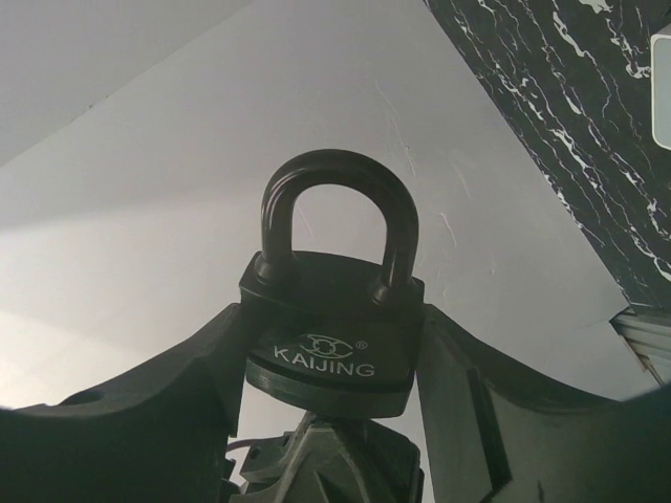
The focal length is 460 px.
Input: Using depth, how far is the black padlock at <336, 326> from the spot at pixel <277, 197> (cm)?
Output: About 4.0 cm.
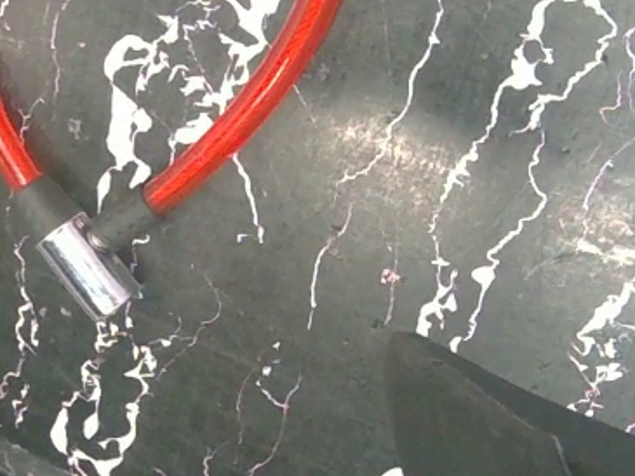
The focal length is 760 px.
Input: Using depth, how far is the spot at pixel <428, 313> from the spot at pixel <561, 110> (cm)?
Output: About 8.3 cm.
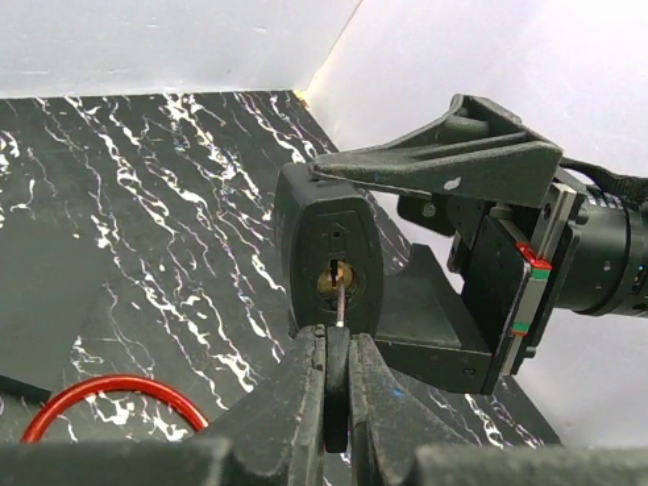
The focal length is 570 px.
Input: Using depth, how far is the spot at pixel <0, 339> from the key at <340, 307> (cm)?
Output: About 39.7 cm.
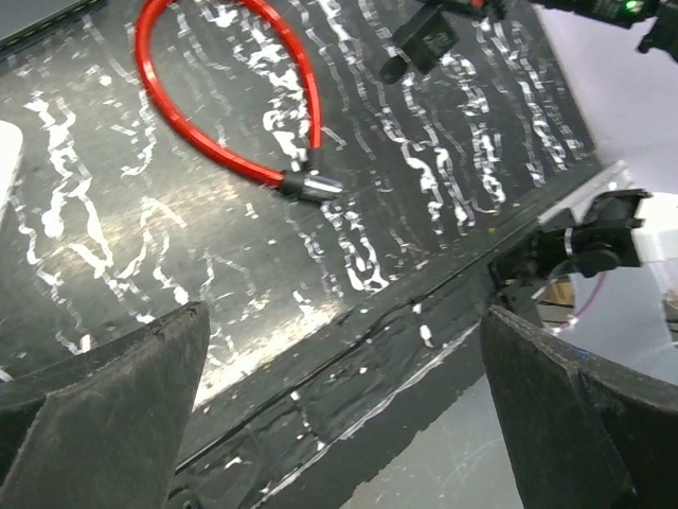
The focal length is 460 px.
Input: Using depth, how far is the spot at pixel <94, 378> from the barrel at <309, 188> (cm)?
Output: About 37.4 cm.
